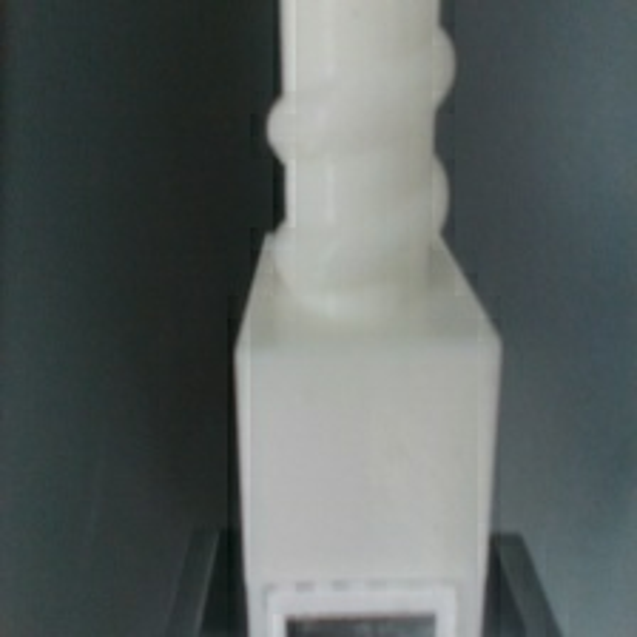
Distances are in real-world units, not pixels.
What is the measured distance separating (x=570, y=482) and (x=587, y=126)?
4.0 cm

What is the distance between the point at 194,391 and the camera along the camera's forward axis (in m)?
0.087

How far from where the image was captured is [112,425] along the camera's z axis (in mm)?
88

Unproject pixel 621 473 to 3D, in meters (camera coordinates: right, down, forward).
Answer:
(0.060, 0.018, 0.091)

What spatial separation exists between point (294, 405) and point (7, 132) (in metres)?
0.063

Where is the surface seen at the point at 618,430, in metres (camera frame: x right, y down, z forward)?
(0.058, 0.013, 0.089)

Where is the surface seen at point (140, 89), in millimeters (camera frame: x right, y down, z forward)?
(-31, -22, 77)

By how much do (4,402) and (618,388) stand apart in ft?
0.391

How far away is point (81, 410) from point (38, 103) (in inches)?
1.29

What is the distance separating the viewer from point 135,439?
8.9cm

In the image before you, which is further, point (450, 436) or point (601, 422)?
point (601, 422)

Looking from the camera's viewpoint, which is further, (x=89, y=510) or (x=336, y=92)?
(x=89, y=510)

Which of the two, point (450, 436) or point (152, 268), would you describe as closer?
point (450, 436)

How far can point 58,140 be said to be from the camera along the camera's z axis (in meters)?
0.078

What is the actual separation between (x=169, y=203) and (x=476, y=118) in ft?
0.180

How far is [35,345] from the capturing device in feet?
0.279

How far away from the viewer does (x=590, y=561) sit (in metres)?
0.094

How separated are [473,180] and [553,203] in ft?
0.048

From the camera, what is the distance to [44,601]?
9.5cm

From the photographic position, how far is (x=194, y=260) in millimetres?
82

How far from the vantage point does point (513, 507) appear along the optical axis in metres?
0.092
